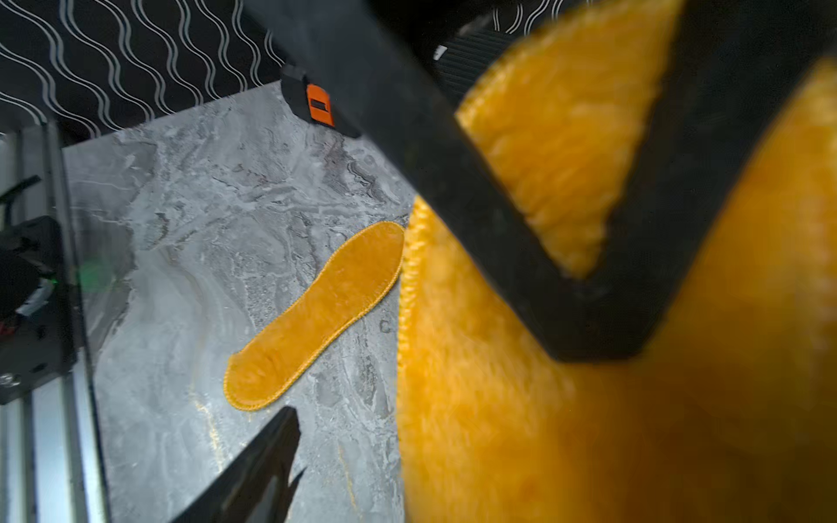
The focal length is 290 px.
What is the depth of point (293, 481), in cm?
23.4
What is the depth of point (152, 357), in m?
0.281
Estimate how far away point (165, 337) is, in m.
0.291
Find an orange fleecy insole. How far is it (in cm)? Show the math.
Pixel: (355, 278)
Edge pixels: (299, 298), (336, 336)
Size in the image = √((336 − 299)² + (336 − 298)²) = 53 px
True size ≈ 5.6 cm
Distance = focal length × true size / size in the image = 290 × 5.6 / 53 = 30.6 cm
